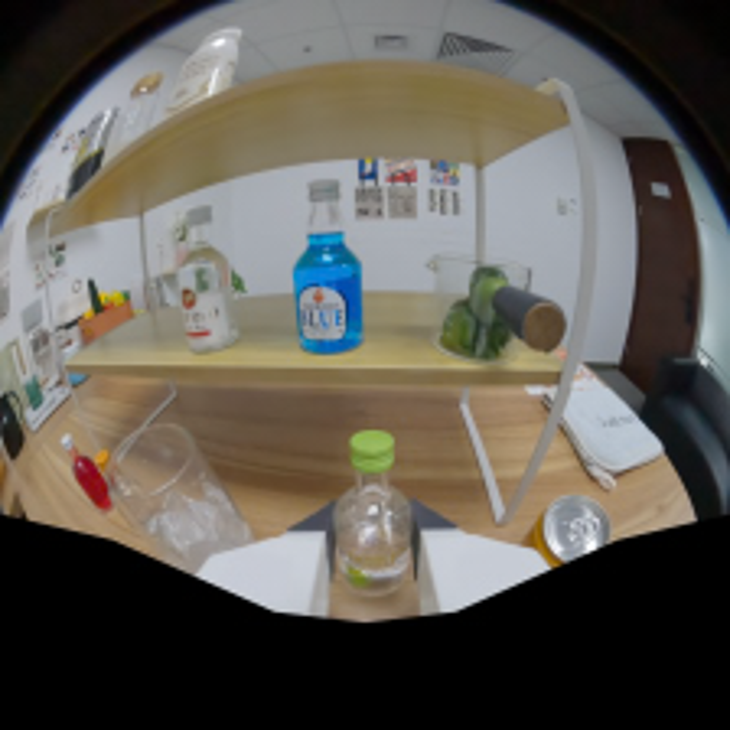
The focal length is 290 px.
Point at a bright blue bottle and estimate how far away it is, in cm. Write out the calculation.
Location: (327, 278)
Edges: (294, 267), (360, 267)
Size in pixels = 360 - 294 = 66 px
Real size ≈ 3.5 cm
Depth = focal length * real size / size in pixels = 290 * 3.5 / 66 = 15.4 cm
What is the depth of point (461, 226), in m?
1.684
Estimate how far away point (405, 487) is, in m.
0.263
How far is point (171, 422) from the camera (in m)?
0.352
